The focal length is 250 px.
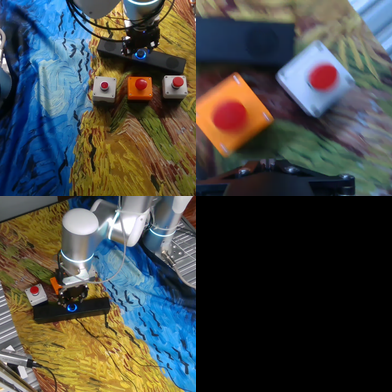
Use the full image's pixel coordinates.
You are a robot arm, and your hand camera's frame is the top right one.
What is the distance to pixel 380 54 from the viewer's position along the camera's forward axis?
400 millimetres

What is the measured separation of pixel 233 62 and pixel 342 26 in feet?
0.601

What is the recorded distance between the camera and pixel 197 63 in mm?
349

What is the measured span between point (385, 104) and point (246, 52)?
0.757ft

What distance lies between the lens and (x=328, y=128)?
38.2 centimetres

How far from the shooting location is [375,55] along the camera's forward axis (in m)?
0.399

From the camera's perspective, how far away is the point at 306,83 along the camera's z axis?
30.9cm

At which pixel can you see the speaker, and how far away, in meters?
(232, 39), 0.309 meters

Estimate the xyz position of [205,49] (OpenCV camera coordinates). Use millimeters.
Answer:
(-112, -61, 302)

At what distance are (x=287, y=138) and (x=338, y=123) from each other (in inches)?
3.25

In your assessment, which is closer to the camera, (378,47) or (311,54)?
(311,54)

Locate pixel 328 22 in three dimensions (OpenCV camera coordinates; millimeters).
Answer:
(52, -116, 386)

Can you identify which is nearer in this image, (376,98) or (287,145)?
(287,145)

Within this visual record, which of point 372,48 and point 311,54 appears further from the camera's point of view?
point 372,48

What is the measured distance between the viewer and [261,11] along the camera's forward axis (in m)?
0.368

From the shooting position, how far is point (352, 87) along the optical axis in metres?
0.390

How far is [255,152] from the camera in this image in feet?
1.185

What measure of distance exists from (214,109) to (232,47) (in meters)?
0.087

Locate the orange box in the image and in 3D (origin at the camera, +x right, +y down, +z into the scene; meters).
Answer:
(230, 113), at (-0.071, 0.018, 0.272)
